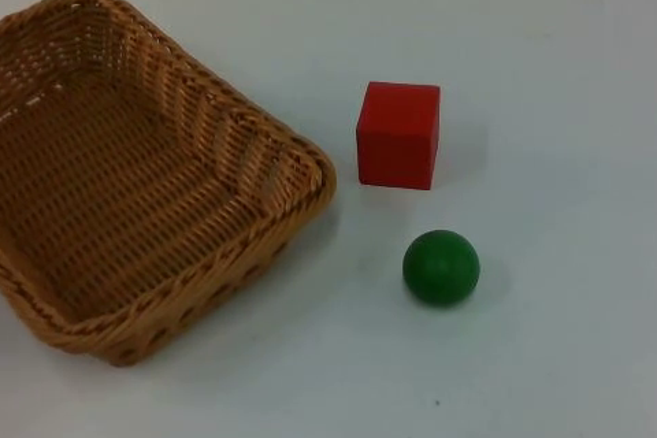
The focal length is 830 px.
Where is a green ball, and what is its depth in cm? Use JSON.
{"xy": [441, 267], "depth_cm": 45.5}
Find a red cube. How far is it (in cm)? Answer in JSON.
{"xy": [400, 133], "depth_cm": 50.7}
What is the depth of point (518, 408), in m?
0.434
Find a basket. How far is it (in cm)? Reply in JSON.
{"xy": [312, 178], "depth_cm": 47.2}
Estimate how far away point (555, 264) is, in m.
0.495
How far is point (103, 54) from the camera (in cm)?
62.6
